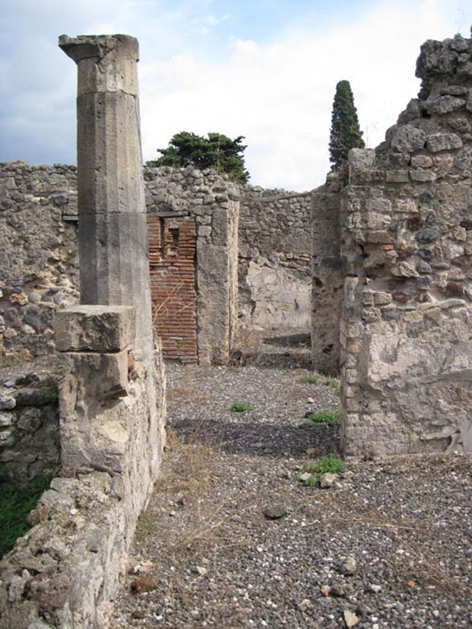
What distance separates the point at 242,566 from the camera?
3.87 m

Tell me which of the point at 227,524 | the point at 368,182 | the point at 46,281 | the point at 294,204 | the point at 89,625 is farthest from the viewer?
the point at 294,204

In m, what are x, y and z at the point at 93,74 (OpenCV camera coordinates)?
(-1.06, -1.79, 4.68)

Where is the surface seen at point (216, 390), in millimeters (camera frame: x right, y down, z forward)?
(-264, 1043, 8570)

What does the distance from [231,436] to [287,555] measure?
7.87 ft

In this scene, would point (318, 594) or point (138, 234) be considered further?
point (138, 234)

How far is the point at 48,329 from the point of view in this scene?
33.4 feet

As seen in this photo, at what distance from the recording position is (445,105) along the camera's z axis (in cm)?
525

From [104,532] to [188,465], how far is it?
1984 millimetres

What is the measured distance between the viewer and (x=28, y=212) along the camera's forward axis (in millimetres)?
10039

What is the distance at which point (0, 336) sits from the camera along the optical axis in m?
10.2

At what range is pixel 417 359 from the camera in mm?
5391

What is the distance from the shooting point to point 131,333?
429 cm

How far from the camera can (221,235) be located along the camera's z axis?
10.0 meters

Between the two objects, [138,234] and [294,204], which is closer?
[138,234]

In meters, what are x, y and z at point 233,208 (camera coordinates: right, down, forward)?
(-0.04, -1.87, 11.09)

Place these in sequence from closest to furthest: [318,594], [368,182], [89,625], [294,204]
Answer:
[89,625] → [318,594] → [368,182] → [294,204]

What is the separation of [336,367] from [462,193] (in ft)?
15.9

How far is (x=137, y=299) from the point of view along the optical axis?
4914mm

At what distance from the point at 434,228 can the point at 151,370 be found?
8.75 feet

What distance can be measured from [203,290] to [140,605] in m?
6.97

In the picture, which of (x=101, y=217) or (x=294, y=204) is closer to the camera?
(x=101, y=217)

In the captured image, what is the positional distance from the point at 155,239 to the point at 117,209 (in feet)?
17.7
